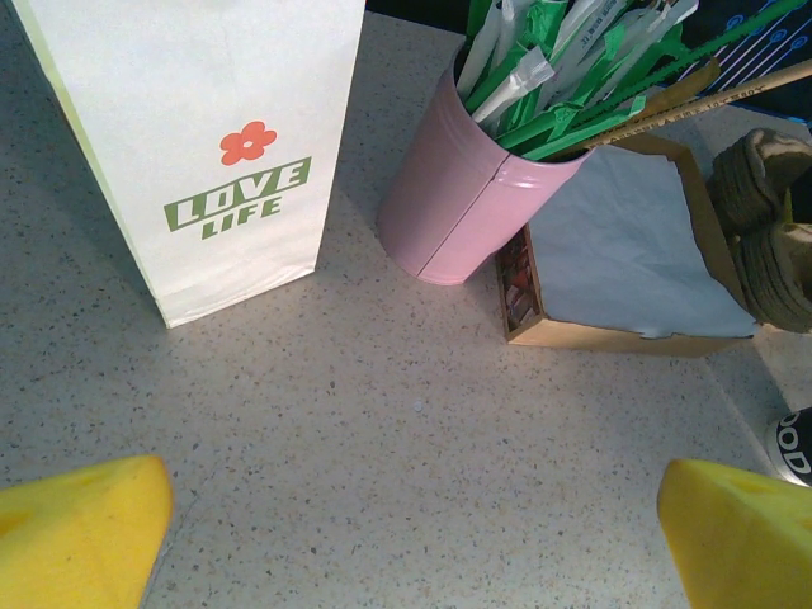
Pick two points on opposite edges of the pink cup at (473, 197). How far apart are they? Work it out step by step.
Real size ≈ 9.2 cm
Edge pixels: (406, 156), (521, 227)
Apparent size = √((521 − 406)² + (227 − 156)²) = 135 px
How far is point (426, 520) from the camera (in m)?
0.329
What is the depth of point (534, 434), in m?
0.380
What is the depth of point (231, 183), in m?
0.229
